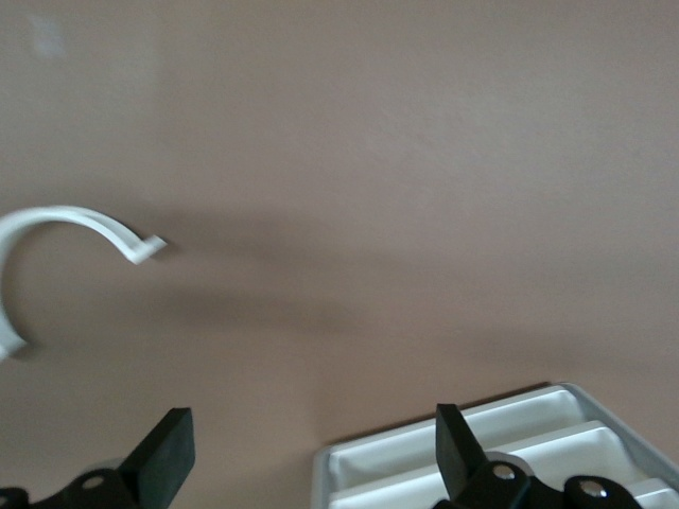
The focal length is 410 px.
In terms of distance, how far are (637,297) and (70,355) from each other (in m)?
0.580

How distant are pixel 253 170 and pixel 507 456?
0.340 metres

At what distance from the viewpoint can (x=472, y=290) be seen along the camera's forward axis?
1.358ft

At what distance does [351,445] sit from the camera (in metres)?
0.428

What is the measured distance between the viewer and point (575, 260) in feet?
1.356

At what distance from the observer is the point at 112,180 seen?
1.220 feet

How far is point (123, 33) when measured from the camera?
34.8 cm

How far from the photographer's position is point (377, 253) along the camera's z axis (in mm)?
401

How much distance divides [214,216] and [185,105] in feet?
0.332

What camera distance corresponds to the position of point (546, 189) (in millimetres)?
397

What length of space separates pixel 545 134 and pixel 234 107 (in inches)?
11.39

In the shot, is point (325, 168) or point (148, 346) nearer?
point (325, 168)

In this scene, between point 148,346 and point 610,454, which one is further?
point 148,346

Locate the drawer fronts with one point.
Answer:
(499, 445)

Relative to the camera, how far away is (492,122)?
0.381 metres

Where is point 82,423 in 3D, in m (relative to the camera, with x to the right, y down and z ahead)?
(-0.268, 0.169, 0.419)

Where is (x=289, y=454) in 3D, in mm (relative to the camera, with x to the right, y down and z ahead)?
(-58, 210, 441)
